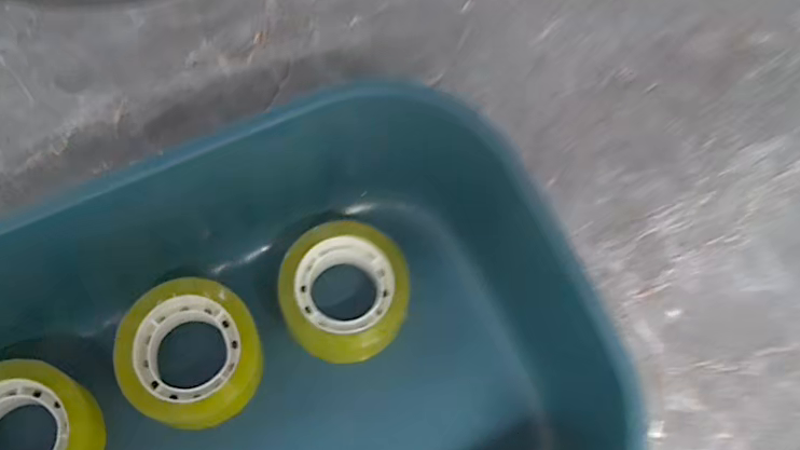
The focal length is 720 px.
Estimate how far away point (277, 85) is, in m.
0.31
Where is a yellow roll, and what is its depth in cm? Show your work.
Location: (345, 242)
Edge pixels: (329, 222), (359, 360)
Span in the image = √((359 - 329)² + (360 - 222)²) = 141 px
Physical span ≈ 5.0 cm
Depth = focal length · physical span / span in the image = 720 · 5.0 / 141 = 25.5 cm
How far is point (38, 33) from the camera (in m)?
0.30
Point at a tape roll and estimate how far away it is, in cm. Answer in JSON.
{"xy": [15, 386], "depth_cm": 24.3}
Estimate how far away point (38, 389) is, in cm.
24.3
